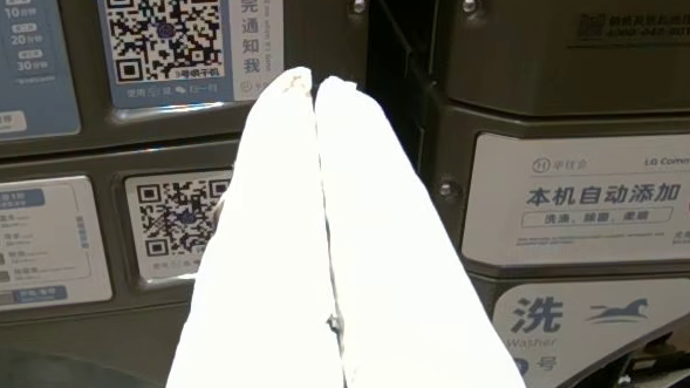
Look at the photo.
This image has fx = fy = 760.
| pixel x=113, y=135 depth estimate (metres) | 0.443 |
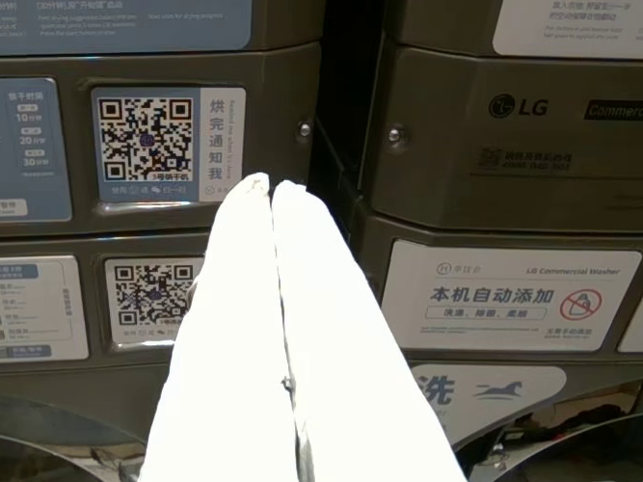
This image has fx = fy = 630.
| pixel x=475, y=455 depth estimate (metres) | 0.670 |
